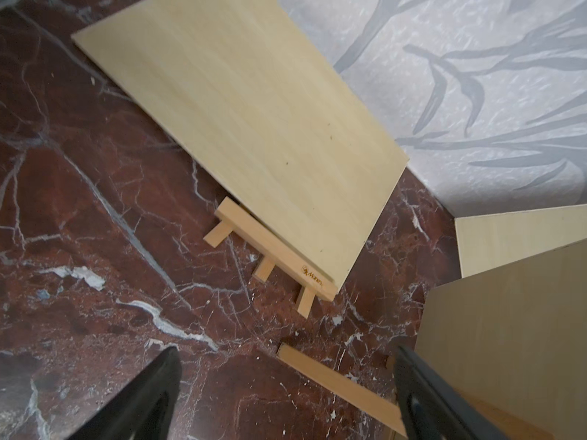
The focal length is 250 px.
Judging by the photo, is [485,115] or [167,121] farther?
[485,115]

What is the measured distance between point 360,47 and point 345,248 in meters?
0.349

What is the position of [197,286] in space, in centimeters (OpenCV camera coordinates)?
(-12.0, 7.8, 30.5)

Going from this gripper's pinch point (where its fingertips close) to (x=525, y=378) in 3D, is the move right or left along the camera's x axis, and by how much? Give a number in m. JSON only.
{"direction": "right", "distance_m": 0.224}

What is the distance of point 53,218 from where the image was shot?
24.5cm

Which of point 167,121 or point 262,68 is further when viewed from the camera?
point 262,68

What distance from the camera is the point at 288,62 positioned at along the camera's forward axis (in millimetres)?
410

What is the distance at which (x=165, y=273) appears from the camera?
28.9 cm

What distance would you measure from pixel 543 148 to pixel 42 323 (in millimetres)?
774

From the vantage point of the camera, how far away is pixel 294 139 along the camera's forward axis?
38.2cm

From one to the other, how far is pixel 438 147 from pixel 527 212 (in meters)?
0.197

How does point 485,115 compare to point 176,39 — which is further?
point 485,115

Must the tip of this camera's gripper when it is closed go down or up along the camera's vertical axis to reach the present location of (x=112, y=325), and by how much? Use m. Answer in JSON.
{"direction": "down", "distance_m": 0.054}

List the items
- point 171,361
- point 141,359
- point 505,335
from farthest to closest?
point 505,335 → point 141,359 → point 171,361

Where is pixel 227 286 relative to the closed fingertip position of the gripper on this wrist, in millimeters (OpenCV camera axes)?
(-85, 33, 229)

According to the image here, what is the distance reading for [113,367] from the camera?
9.83 inches

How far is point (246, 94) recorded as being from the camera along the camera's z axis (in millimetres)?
366

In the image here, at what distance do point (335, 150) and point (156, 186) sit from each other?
0.274 m

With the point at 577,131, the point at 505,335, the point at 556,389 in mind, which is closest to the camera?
the point at 556,389

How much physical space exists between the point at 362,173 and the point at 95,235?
0.384 meters

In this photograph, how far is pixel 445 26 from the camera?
1.271 ft

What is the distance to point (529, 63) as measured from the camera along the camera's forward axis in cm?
38.4

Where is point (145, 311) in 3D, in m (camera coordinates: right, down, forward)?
(-0.166, 0.096, 0.272)

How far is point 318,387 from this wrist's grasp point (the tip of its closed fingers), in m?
0.329

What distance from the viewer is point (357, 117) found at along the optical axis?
0.452m

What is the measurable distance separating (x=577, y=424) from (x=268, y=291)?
0.993 ft

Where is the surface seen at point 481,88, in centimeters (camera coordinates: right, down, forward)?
(32.3, -21.2, 43.4)
